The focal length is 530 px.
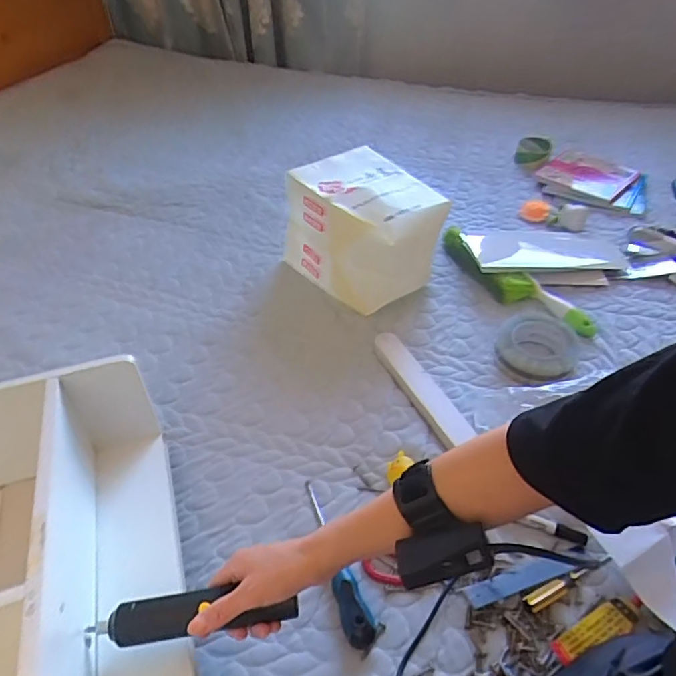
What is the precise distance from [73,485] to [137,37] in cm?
195.1

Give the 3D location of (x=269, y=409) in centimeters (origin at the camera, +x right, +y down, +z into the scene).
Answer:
(-9.8, 10.2, 75.9)

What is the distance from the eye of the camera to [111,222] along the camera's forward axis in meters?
1.095

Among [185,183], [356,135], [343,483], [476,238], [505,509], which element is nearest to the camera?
[505,509]

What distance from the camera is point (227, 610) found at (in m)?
0.443

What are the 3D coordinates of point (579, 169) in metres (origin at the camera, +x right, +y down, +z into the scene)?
(0.547, -0.382, 1.208)

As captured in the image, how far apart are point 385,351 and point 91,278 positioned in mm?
555

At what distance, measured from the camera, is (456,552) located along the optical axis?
39.1 cm

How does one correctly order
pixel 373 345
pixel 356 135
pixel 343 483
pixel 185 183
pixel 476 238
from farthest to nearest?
pixel 356 135 > pixel 185 183 > pixel 476 238 > pixel 373 345 > pixel 343 483

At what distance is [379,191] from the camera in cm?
86.6

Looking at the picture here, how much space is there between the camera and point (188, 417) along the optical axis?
0.755 meters

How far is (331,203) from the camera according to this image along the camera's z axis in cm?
84.2

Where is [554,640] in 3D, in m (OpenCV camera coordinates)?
(0.219, 0.305, 0.537)

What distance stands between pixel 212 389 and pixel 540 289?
57.6 centimetres

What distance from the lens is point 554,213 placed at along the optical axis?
110.8cm

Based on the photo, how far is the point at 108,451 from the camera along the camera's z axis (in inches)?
25.97

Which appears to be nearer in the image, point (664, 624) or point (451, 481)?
point (451, 481)

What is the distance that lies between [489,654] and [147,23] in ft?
6.879

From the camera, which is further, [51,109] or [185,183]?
[51,109]

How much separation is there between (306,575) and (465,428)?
1.194 feet

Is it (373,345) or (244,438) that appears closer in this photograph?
(244,438)

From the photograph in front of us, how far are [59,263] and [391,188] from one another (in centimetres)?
62.4

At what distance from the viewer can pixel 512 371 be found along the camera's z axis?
79.7cm
